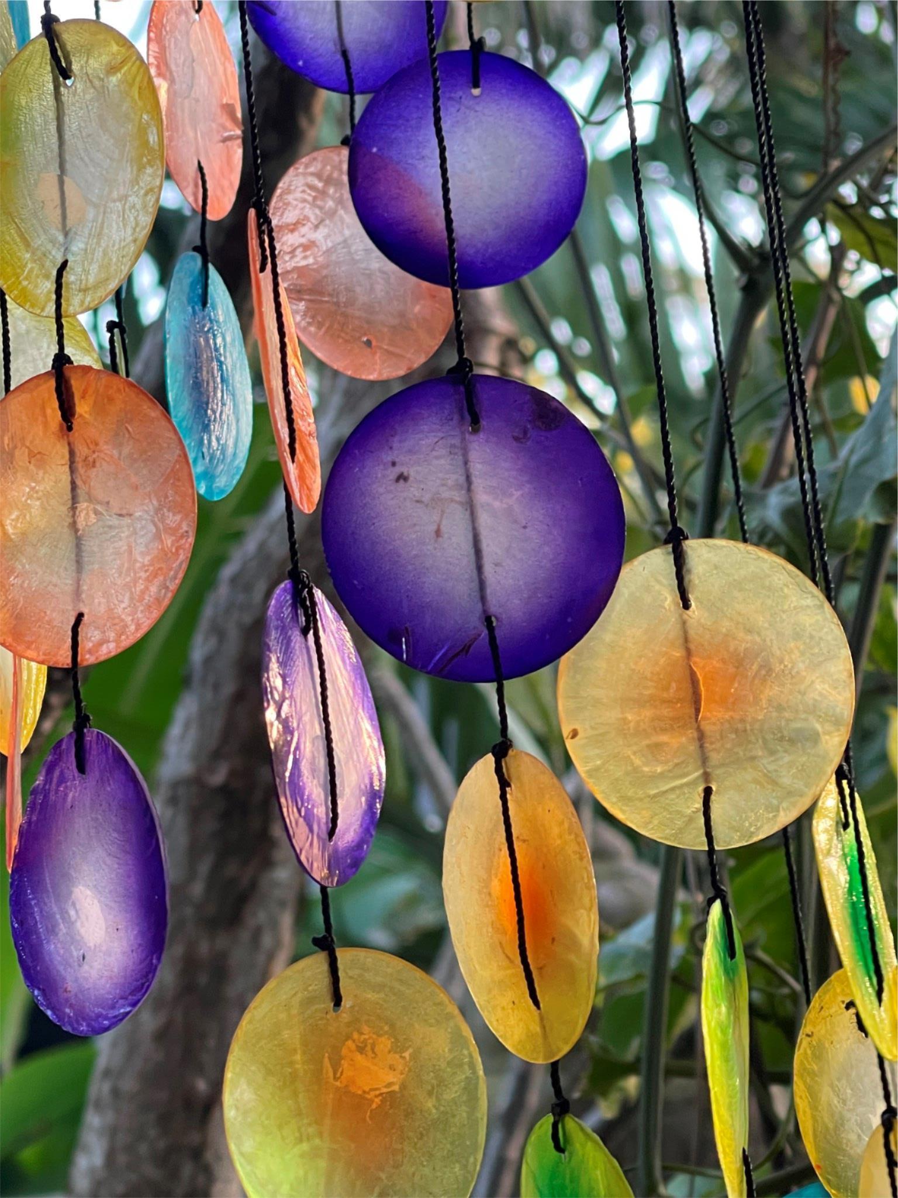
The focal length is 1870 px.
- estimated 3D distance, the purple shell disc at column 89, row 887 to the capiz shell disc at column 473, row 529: 8.8 cm
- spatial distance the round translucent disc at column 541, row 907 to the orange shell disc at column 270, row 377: 10.1 cm
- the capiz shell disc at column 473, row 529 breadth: 5.0 cm
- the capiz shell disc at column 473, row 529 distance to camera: 30.7 cm
